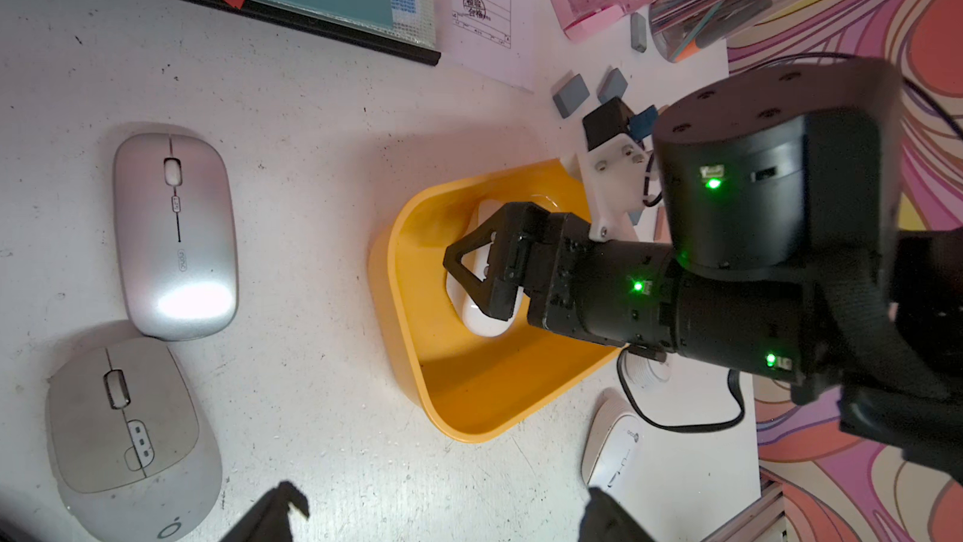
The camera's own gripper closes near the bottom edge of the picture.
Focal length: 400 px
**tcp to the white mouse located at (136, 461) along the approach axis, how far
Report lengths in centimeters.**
roughly 7.7 centimeters

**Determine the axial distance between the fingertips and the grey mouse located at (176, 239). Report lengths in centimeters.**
roughly 14.7 centimeters

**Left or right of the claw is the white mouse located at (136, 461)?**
left

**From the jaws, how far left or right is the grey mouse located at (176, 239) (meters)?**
left: 0.143 meters

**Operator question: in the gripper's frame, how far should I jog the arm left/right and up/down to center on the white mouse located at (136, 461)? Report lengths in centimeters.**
left: 14.7 centimeters, then down: 7.2 centimeters

